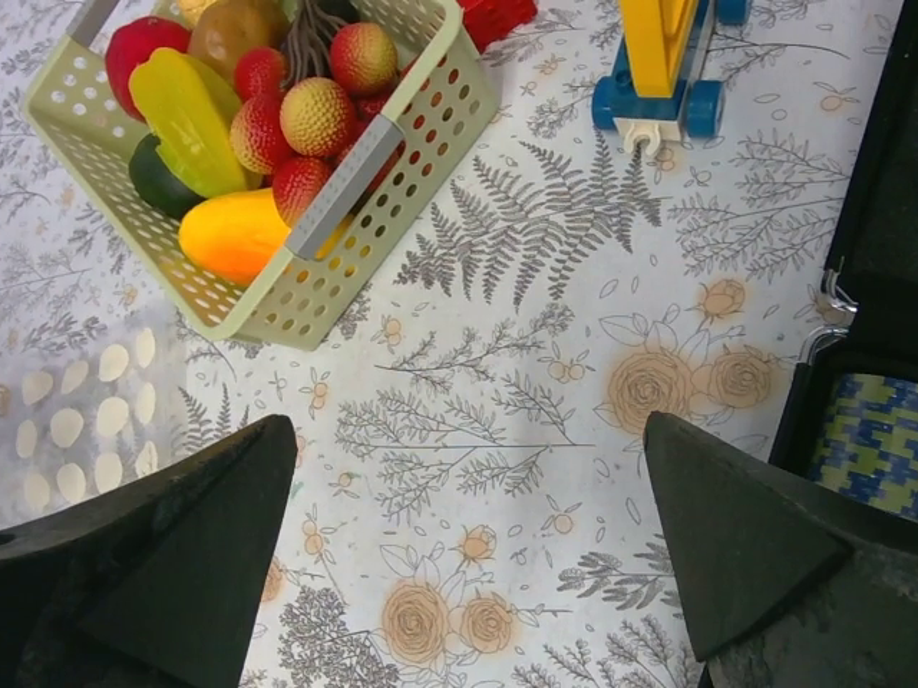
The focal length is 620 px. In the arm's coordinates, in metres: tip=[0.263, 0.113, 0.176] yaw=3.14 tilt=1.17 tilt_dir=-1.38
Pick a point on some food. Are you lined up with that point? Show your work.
Food: at (316, 108)
Where the gripper would land if lowered vertically: (623, 466)
Offset right in the picture ≈ -0.111 m
Offset up in the picture ≈ 0.167 m
Picture right, in the arm's axes = (cos(yaw), sin(yaw)) = (cos(3.14), sin(3.14)) = (-1.000, 0.002)
Picture up, in the arm's axes = (-sin(yaw), cos(yaw)) = (-0.002, -1.000)
Move = offset right × picture right + offset up × picture up = -0.111 × (-1.000, 0.002) + 0.167 × (-0.002, -1.000) = (0.111, -0.167) m
New position = tip + move = (0.263, 0.113) + (0.111, -0.167) = (0.374, -0.054) m
Length of the move = √(0.111² + (-0.167)²) = 0.201 m
Lined up (within 0.02 m)? 0.201 ≥ 0.02, so no
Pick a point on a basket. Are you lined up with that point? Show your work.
Basket: at (286, 308)
Where the gripper would land if lowered vertically: (623, 466)
Offset right in the picture ≈ -0.162 m
Offset up in the picture ≈ 0.087 m
Picture right, in the arm's axes = (cos(yaw), sin(yaw)) = (cos(3.14), sin(3.14)) = (-1.000, 0.002)
Picture up, in the arm's axes = (-sin(yaw), cos(yaw)) = (-0.002, -1.000)
Move = offset right × picture right + offset up × picture up = -0.162 × (-1.000, 0.002) + 0.087 × (-0.002, -1.000) = (0.162, -0.087) m
New position = tip + move = (0.263, 0.113) + (0.162, -0.087) = (0.425, 0.026) m
Length of the move = √(0.162² + (-0.087)²) = 0.184 m
Lined up (within 0.02 m)? 0.184 ≥ 0.02, so no
